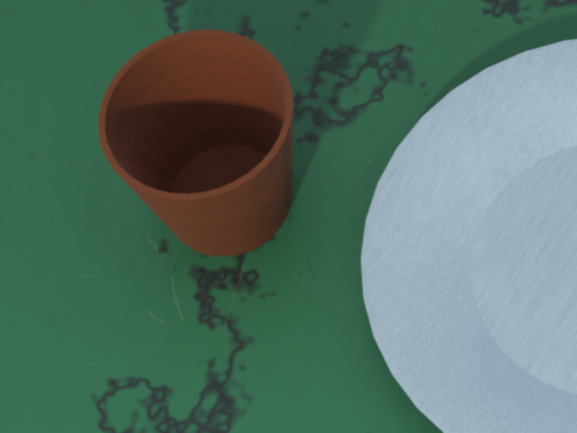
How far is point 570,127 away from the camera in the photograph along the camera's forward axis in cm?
85.0

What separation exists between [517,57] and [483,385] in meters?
0.159

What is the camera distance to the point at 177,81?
0.840 metres

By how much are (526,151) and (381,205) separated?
7.1 centimetres

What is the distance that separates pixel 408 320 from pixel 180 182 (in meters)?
0.133

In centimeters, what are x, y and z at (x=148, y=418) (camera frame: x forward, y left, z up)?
(82.3, 6.1, -8.8)

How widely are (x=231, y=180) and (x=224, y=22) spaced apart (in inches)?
3.57

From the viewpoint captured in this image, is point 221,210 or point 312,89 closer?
point 221,210

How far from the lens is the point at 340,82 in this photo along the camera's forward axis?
889mm

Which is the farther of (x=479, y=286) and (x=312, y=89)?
(x=312, y=89)

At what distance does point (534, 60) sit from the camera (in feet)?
2.814

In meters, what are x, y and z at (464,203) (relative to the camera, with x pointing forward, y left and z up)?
(0.839, -0.078, 0.006)

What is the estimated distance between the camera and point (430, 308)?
32.05 inches

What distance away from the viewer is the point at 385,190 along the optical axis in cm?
83.8

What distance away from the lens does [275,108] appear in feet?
2.726

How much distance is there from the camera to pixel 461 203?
83.9 centimetres

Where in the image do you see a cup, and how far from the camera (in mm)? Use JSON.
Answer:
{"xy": [204, 138], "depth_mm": 872}
